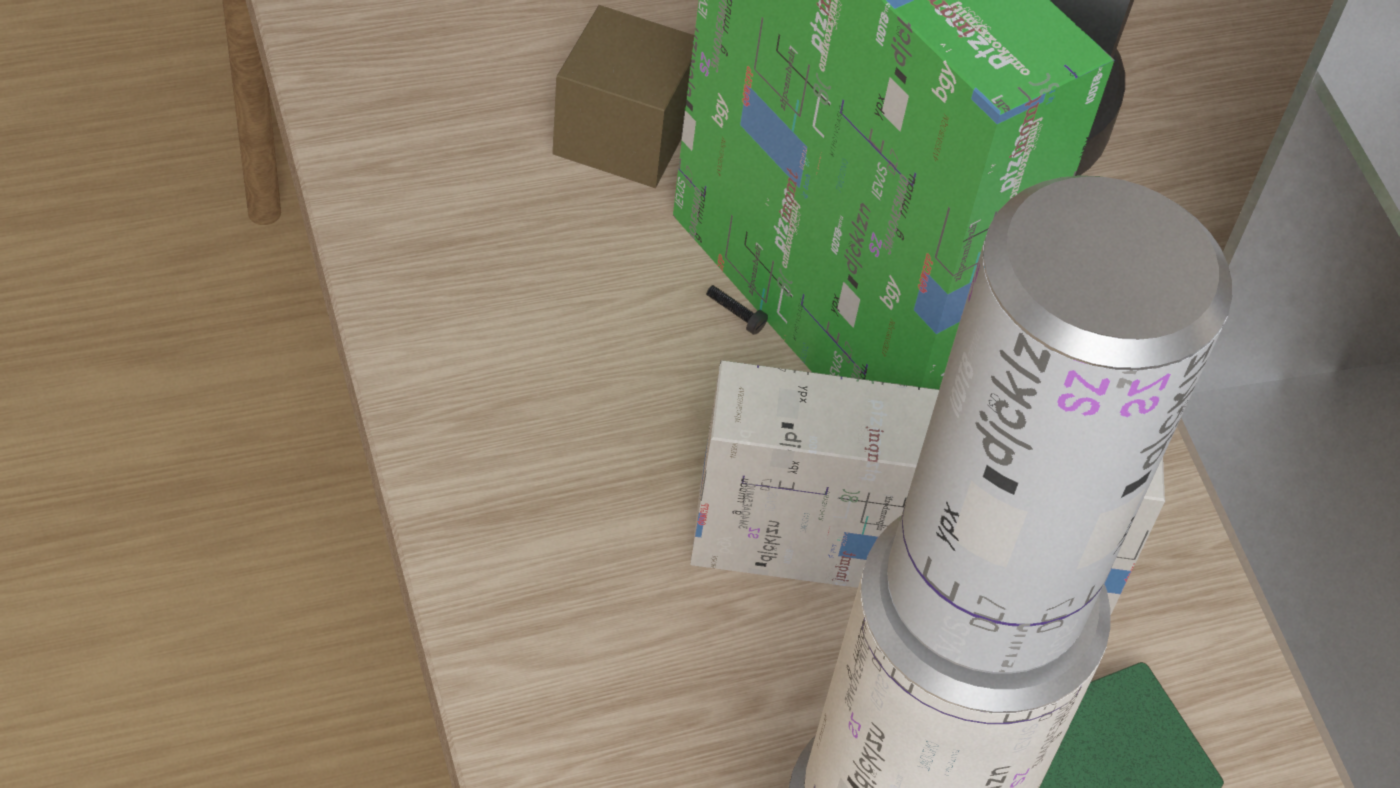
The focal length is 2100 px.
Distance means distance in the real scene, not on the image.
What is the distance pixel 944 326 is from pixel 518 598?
0.205 m

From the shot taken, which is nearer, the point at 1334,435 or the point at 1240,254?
the point at 1240,254

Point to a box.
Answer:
(873, 160)

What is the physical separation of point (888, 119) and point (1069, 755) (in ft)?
0.830

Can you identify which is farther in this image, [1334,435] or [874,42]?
[1334,435]

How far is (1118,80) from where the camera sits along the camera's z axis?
1.022m

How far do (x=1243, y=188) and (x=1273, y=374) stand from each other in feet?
0.416

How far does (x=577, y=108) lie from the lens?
3.199 feet

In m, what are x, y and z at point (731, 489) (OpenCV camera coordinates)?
(0.012, 0.038, 0.826)

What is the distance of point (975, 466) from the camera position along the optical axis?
1.541 feet

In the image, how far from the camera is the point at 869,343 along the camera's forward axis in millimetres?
885

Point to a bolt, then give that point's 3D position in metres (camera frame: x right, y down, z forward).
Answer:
(739, 310), at (0.018, -0.038, 0.948)

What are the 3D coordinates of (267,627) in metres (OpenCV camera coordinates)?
(-0.320, 0.173, 1.552)

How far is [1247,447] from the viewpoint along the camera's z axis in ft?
3.045

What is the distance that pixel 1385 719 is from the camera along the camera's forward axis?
850 mm

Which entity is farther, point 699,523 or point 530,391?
point 530,391

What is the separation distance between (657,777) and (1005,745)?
0.953 ft

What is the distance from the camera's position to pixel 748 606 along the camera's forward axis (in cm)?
86.3

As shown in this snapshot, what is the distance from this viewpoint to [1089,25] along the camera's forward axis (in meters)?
0.932
